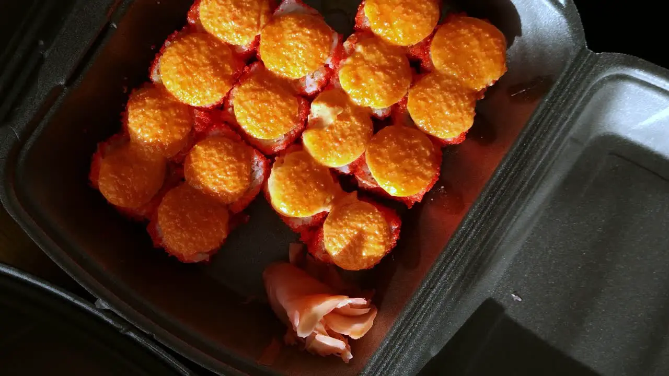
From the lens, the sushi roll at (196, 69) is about 298 millimetres away.
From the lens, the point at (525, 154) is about 282 millimetres away.
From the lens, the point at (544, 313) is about 311 millimetres away.
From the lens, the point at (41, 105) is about 274 millimetres away.
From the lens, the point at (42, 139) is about 278 millimetres away.
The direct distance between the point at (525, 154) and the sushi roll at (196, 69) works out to 152 millimetres.
